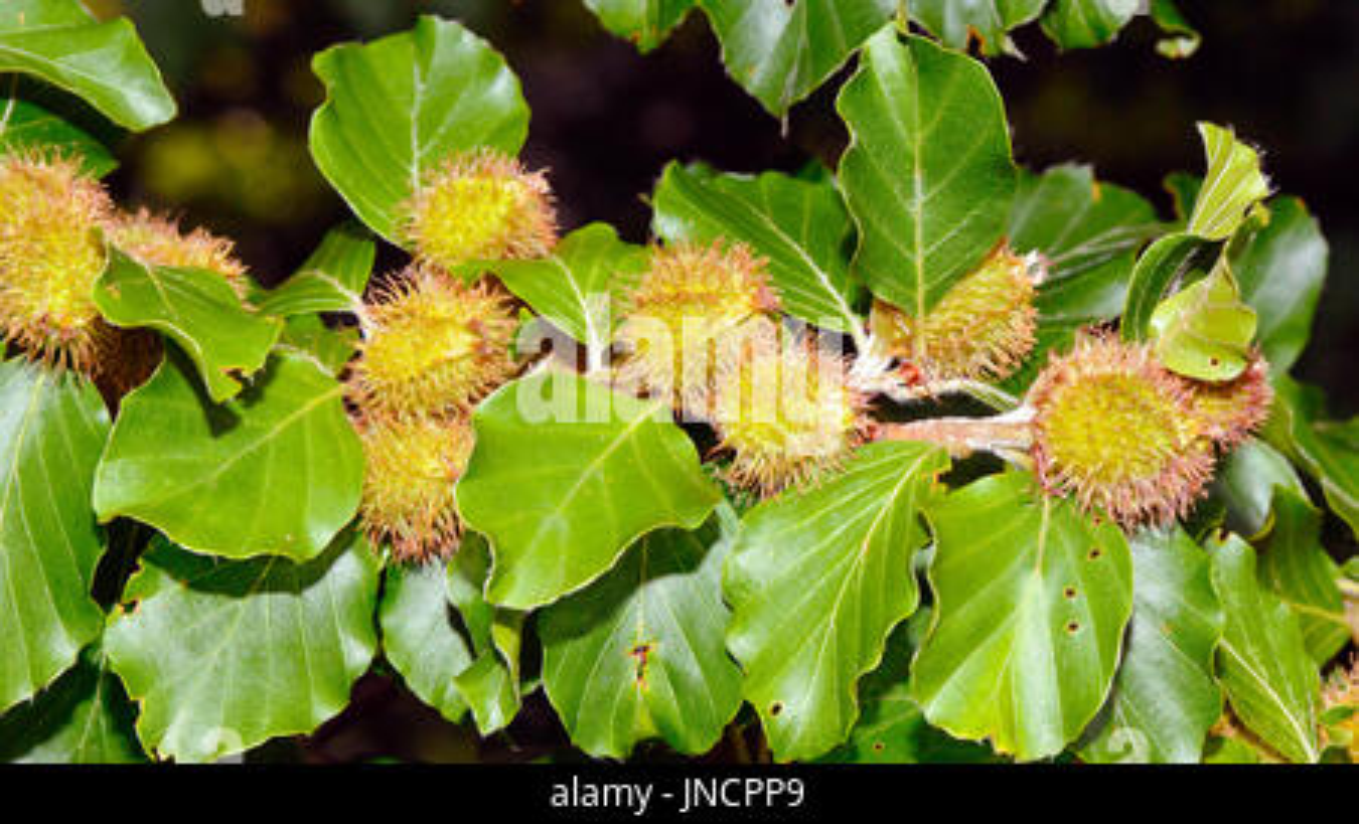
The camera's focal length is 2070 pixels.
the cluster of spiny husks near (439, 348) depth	279mm
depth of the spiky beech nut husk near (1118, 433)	278mm
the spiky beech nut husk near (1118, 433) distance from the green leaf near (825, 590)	45mm
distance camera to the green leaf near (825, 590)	285mm
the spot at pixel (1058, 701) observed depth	282mm
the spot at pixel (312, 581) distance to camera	291mm
